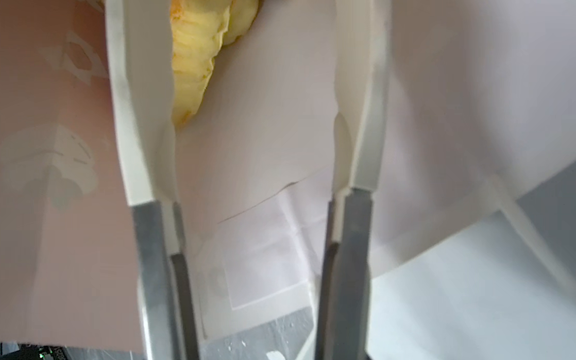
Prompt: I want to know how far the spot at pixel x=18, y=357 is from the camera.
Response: 0.351 metres

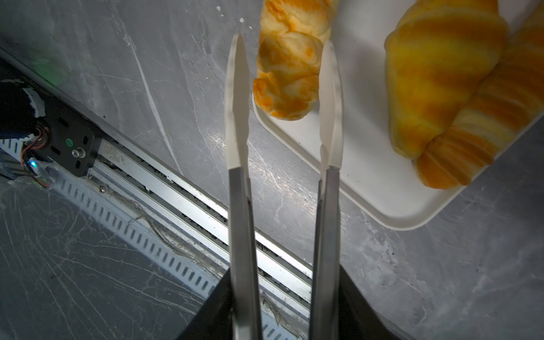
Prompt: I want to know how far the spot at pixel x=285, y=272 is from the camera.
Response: 0.244 metres

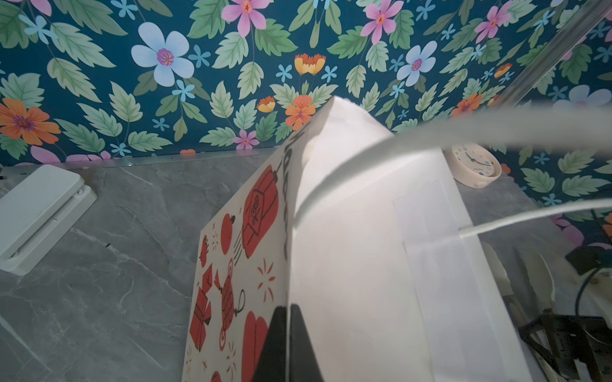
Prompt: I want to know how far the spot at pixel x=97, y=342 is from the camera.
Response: 0.260 metres

